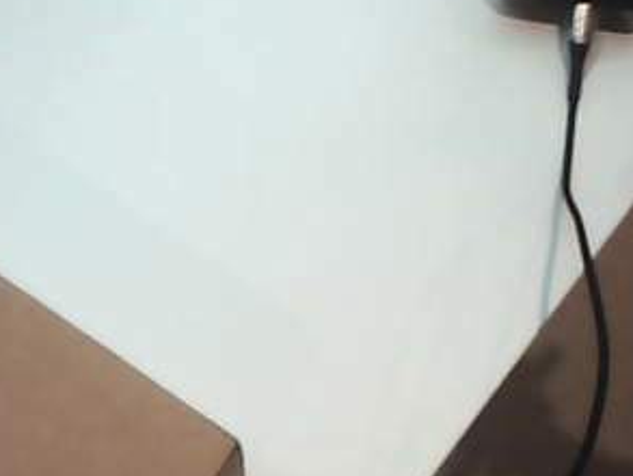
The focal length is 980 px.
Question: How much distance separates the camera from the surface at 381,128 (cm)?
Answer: 42.3

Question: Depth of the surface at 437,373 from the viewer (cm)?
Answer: 38.1

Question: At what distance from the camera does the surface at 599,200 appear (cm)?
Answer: 41.8

